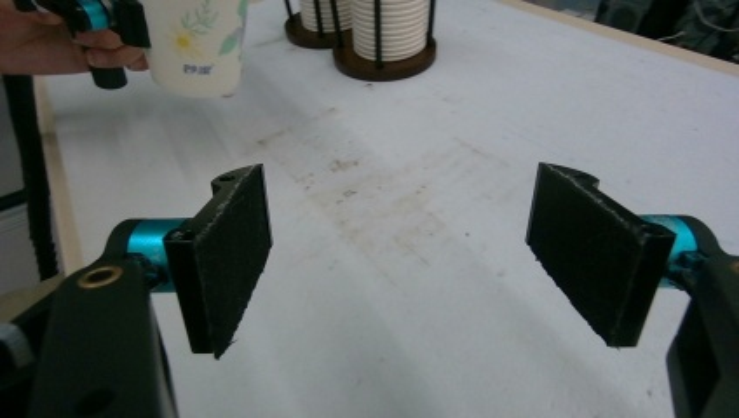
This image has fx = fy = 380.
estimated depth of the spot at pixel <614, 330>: 77 mm
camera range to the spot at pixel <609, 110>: 304 mm
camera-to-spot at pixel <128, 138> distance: 325 mm
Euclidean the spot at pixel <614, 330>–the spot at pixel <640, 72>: 359 mm
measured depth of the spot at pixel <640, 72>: 340 mm
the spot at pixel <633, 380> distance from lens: 166 mm
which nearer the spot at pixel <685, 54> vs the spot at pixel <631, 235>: The spot at pixel <631, 235>
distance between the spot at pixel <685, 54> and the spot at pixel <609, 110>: 135 mm
